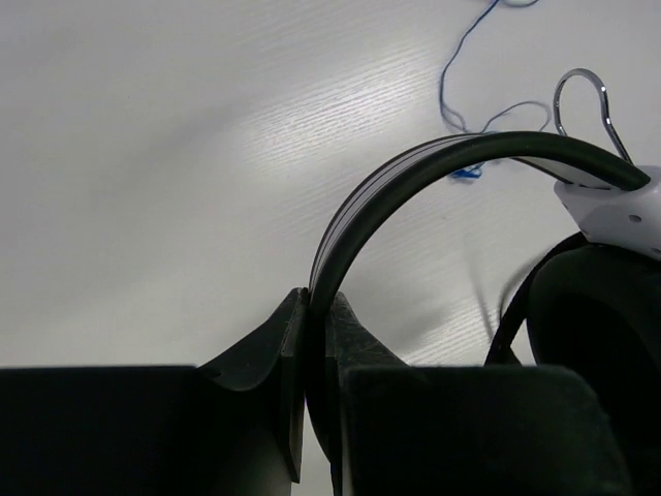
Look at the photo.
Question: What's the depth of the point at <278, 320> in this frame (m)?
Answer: 0.109 m

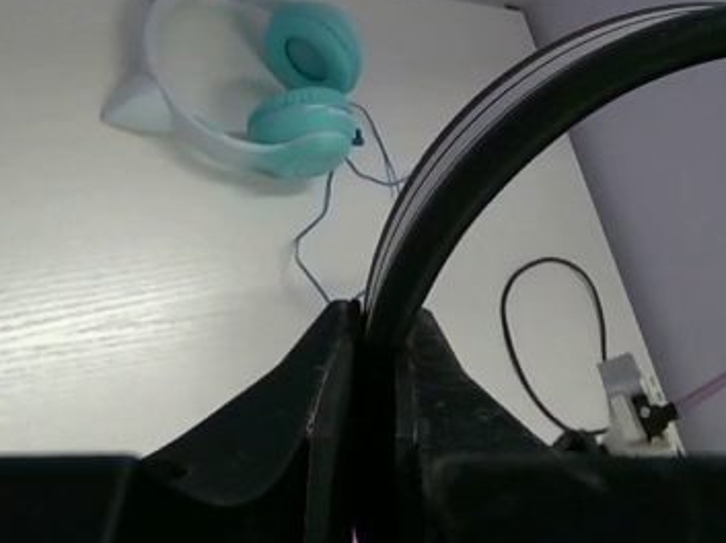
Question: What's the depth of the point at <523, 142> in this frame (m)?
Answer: 0.111 m

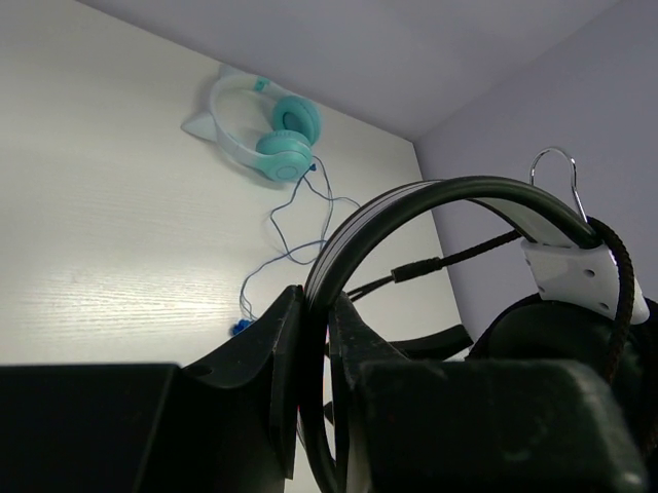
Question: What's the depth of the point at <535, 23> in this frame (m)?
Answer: 0.721 m

